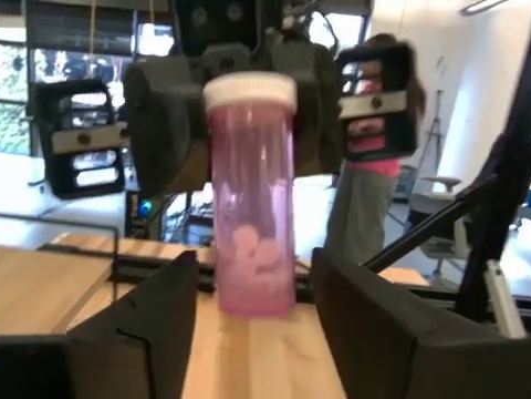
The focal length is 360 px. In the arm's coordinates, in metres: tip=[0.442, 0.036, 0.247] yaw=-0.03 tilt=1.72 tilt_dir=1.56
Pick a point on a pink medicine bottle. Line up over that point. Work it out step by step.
Pink medicine bottle: pixel (250, 98)
Going straight down, the gripper lands at: (253, 265)
Offset right in the image ≈ -0.007 m
Offset up in the image ≈ -0.003 m
Image right, in the arm's axes = (cos(yaw), sin(yaw)) = (cos(-0.03), sin(-0.03)) = (1.000, -0.030)
Image up, in the arm's axes = (-sin(yaw), cos(yaw)) = (0.030, 1.000)
Move = offset right · image right + offset up · image up = -0.007 · (1.000, -0.030) + (-0.003) · (0.030, 1.000) = (-0.007, -0.003) m
Target = tip + move = (0.442, 0.036) + (-0.007, -0.003) = (0.435, 0.033) m
Distance to move = √((-0.007)² + (-0.003)²) = 0.008 m
Lined up to begin with (within 0.02 m)? 0.008 < 0.02, so yes
